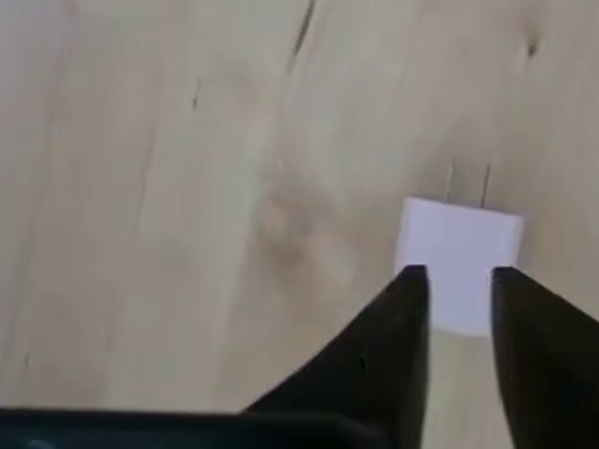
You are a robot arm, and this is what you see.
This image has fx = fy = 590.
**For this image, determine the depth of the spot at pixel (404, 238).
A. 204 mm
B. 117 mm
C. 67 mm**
A. 204 mm

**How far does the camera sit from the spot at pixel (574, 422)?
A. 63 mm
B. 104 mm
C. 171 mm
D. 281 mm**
A. 63 mm

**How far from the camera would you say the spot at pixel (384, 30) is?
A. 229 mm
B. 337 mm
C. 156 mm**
A. 229 mm

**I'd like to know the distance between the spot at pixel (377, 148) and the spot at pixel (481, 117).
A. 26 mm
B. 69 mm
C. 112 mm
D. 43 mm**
D. 43 mm

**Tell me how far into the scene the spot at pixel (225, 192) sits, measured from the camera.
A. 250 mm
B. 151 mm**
A. 250 mm

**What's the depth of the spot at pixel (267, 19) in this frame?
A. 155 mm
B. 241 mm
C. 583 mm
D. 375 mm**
B. 241 mm

